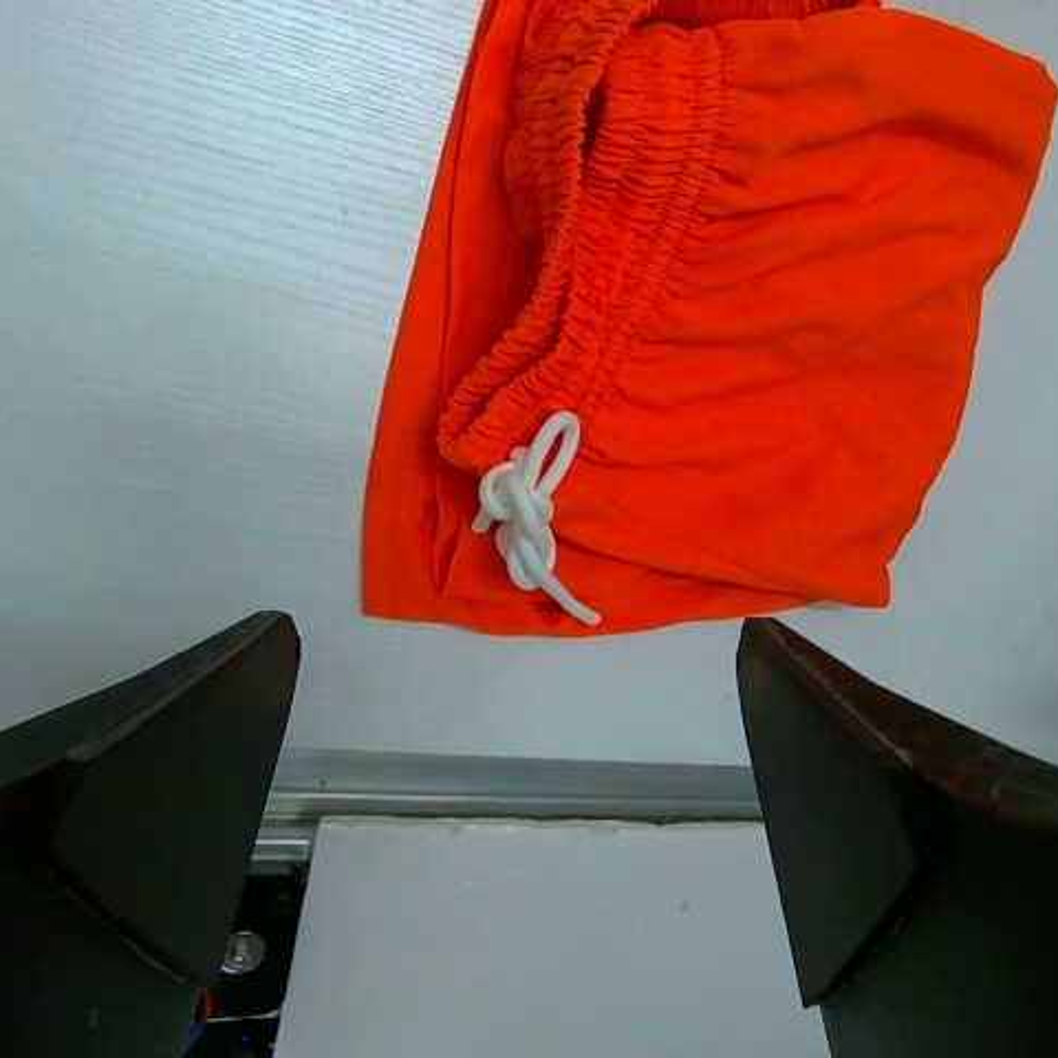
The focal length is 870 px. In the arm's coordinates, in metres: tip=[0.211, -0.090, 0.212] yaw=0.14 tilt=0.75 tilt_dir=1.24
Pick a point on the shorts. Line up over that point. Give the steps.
Shorts: at (737, 331)
Where the gripper would land: (330, 468)
Gap right in the picture ≈ 0.152 m
Gap up in the picture ≈ 0.050 m
Picture right, in the arm's axes = (cos(yaw), sin(yaw)) = (cos(0.14), sin(0.14)) = (0.990, 0.140)
Picture up, in the arm's axes = (-sin(yaw), cos(yaw)) = (-0.140, 0.990)
Move = gap right × picture right + gap up × picture up = 0.152 × (0.990, 0.140) + 0.050 × (-0.140, 0.990) = (0.143, 0.071) m
Target = tip + move = (0.211, -0.090) + (0.143, 0.071) = (0.354, -0.019) m
Length of the move = √(0.143² + 0.071²) = 0.160 m
Already lined up (within 0.02 m)? 0.160 ≥ 0.02, so no
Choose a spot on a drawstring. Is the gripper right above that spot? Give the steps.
Drawstring: at (530, 514)
Where the gripper would land: (330, 468)
Gap right in the picture ≈ 0.062 m
Gap up in the picture ≈ -0.013 m
Picture right, in the arm's axes = (cos(yaw), sin(yaw)) = (cos(0.14), sin(0.14)) = (0.990, 0.140)
Picture up, in the arm's axes = (-sin(yaw), cos(yaw)) = (-0.140, 0.990)
Move = gap right × picture right + gap up × picture up = 0.062 × (0.990, 0.140) + (-0.013) × (-0.140, 0.990) = (0.063, -0.004) m
Target = tip + move = (0.211, -0.090) + (0.063, -0.004) = (0.274, -0.094) m
Length of the move = √(0.063² + (-0.004)²) = 0.063 m
Lined up (within 0.02 m)? 0.063 ≥ 0.02, so no
